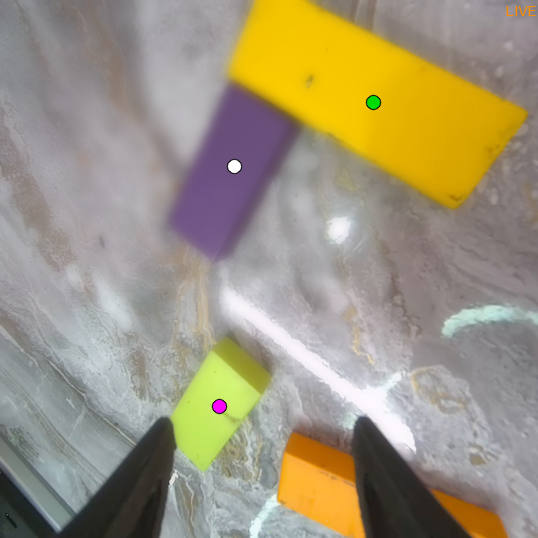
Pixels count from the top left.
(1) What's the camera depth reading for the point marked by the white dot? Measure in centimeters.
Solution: about 11.7cm
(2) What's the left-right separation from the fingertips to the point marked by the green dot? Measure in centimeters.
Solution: right: 3.5cm
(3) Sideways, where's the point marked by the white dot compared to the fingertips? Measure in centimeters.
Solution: left: 1.1cm
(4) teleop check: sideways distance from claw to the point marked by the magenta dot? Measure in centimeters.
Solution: left: 2.0cm
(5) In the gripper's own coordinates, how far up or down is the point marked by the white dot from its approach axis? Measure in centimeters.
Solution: up: 6.7cm
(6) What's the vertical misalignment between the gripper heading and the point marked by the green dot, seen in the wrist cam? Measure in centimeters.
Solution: up: 8.8cm
